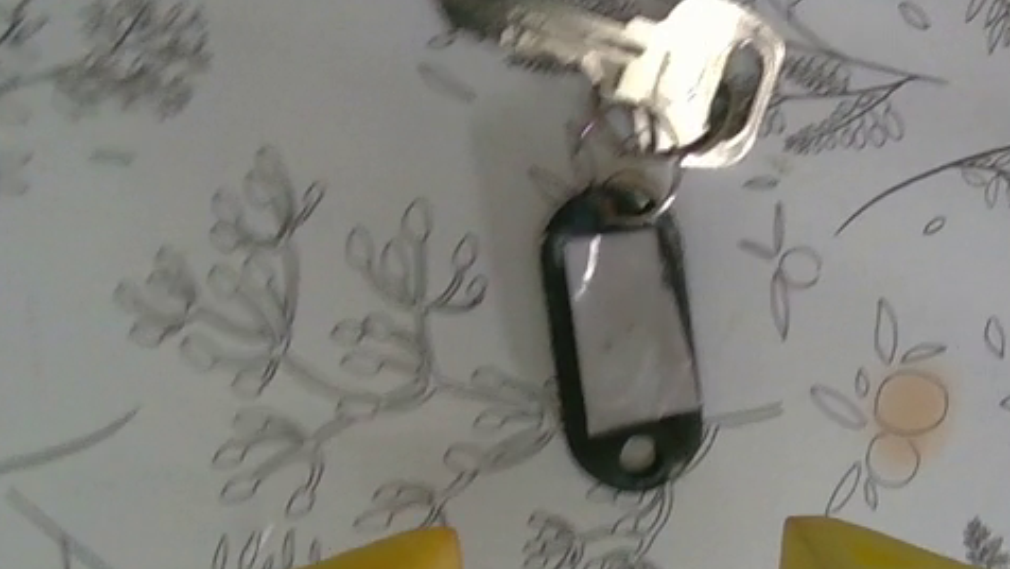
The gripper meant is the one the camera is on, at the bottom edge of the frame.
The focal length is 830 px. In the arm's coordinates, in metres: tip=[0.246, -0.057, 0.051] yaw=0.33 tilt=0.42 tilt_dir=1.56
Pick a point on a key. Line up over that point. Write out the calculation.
Key: pixel (658, 69)
Where the gripper would land: (586, 465)
Error right in the picture ≈ 0.013 m
Error up in the picture ≈ 0.061 m
Picture right, in the arm's axes = (cos(yaw), sin(yaw)) = (cos(0.33), sin(0.33)) = (0.946, 0.324)
Picture up, in the arm's axes = (-sin(yaw), cos(yaw)) = (-0.324, 0.946)
Move = error right × picture right + error up × picture up = 0.013 × (0.946, 0.324) + 0.061 × (-0.324, 0.946) = (-0.007, 0.062) m
Goal = tip + move = (0.246, -0.057) + (-0.007, 0.062) = (0.239, 0.005) m
Length of the move = √((-0.007)² + 0.062²) = 0.062 m
Lined up before the move (within 0.02 m)? 0.062 ≥ 0.02, so no
